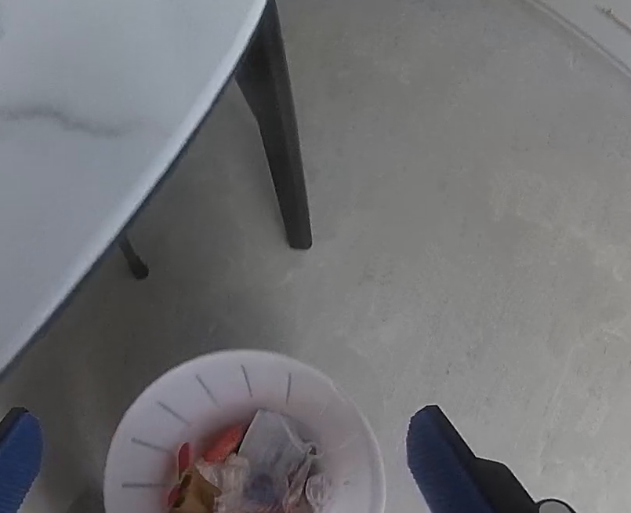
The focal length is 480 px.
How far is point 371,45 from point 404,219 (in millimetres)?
614

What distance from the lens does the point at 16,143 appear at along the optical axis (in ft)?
0.86

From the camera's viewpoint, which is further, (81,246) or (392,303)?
(392,303)

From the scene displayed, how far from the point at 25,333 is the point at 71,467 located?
80.9 centimetres

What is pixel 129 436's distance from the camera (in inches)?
15.92

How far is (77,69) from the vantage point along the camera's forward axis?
29.0 cm

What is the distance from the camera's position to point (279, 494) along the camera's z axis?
549 millimetres

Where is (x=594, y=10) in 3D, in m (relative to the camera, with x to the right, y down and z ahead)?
(1.023, -0.850, 1.330)

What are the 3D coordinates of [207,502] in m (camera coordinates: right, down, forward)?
(-0.112, 0.275, 0.481)

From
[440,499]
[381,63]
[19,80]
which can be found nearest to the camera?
[440,499]

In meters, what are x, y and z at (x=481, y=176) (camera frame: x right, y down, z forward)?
(0.425, -0.200, 1.164)

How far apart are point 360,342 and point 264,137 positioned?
456 mm

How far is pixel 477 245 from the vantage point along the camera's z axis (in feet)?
3.53

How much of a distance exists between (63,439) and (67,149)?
0.83m

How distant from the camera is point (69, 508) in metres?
0.79

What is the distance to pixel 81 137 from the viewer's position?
0.856ft

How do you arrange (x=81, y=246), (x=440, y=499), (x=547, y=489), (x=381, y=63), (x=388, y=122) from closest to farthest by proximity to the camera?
(x=440, y=499) → (x=81, y=246) → (x=547, y=489) → (x=388, y=122) → (x=381, y=63)

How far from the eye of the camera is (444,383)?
3.070 feet

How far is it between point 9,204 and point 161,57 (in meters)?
0.14

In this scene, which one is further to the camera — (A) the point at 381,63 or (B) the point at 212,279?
(A) the point at 381,63

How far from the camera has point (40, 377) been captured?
2.975 ft

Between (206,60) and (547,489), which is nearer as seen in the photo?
(206,60)

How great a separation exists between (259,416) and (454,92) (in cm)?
109.7
